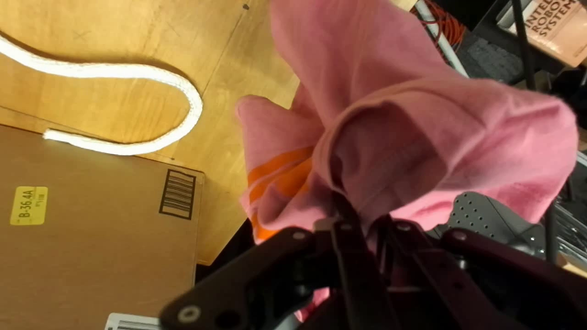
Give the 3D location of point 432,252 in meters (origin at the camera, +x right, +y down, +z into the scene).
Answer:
(0.042, 0.026, 0.103)

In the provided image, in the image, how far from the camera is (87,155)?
0.41 metres

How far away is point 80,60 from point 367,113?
33.6 centimetres

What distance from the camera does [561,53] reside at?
32.62 inches

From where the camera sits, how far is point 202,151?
1.480 feet

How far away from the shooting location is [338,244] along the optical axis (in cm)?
11.3

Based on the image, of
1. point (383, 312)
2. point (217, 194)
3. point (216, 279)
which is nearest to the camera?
point (383, 312)

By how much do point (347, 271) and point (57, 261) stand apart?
1.053 ft

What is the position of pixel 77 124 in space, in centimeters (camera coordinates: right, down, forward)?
(-25.8, -5.0, 39.9)

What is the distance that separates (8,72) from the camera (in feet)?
1.15

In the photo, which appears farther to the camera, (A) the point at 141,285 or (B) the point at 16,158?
(B) the point at 16,158

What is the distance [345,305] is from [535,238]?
876 millimetres

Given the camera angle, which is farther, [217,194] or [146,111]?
[217,194]

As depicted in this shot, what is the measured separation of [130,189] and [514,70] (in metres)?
1.63

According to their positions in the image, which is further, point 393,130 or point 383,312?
point 393,130

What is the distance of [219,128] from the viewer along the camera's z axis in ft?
1.40

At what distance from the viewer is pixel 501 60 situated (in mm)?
1432

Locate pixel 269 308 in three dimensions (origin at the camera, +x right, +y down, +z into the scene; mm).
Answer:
(-8, 46, 108)

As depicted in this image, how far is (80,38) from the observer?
334 mm

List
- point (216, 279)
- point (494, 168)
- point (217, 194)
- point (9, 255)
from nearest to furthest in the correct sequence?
1. point (216, 279)
2. point (494, 168)
3. point (9, 255)
4. point (217, 194)

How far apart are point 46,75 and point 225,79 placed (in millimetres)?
186

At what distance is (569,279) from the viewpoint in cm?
9.6

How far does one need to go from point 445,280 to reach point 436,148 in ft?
0.18
